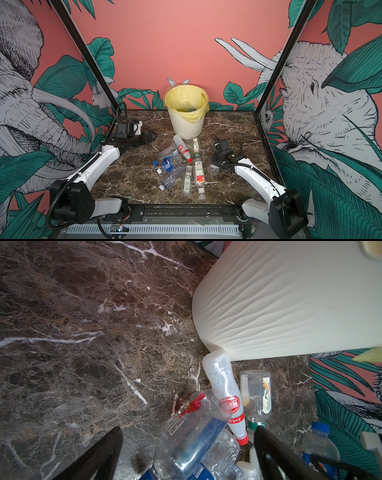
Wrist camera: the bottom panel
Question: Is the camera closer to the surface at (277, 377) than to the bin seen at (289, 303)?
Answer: no

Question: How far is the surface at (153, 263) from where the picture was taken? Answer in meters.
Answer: 0.291

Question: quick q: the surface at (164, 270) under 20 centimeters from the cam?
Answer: no

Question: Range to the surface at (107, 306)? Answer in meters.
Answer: 0.231

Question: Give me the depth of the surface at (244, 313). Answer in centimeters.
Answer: 20.3

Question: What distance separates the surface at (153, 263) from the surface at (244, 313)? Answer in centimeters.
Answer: 22.4

